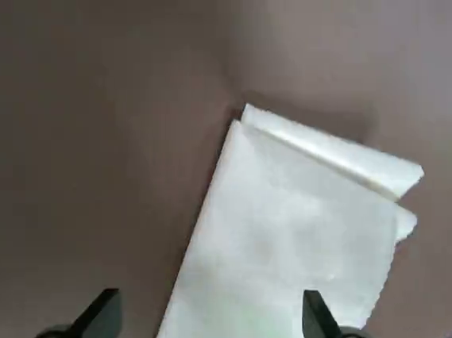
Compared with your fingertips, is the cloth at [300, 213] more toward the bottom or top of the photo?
top
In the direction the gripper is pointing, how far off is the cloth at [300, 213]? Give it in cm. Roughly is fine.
10
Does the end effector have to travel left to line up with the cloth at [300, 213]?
no
